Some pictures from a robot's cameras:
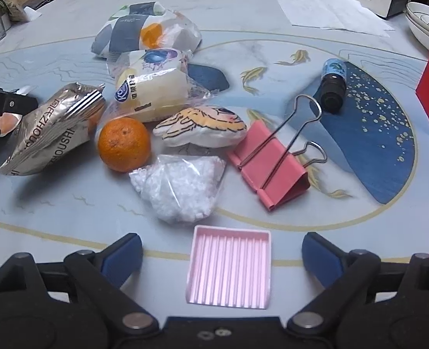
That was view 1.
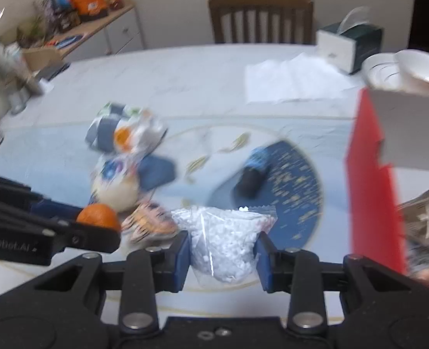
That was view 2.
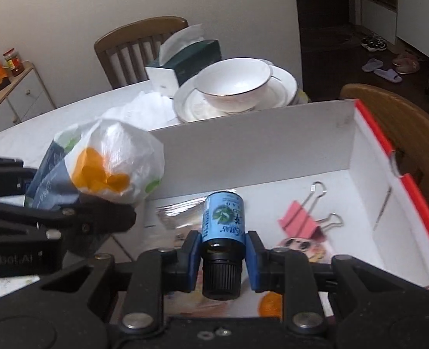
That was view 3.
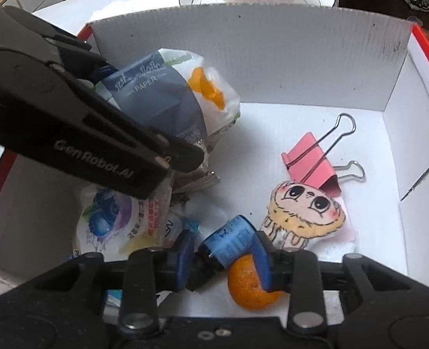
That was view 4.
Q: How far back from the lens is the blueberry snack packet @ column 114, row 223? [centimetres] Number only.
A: 15.7
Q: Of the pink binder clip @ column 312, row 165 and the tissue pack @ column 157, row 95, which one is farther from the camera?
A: pink binder clip
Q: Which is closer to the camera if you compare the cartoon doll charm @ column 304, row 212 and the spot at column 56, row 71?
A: spot at column 56, row 71
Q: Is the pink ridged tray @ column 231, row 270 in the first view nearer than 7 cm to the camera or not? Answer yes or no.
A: No
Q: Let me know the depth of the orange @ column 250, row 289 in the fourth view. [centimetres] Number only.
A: 16.6
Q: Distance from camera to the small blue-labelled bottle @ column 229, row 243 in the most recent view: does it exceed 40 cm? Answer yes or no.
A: No
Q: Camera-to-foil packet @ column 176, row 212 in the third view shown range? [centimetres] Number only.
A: 35.7
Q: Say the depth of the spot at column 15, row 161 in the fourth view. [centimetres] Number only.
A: 15.0
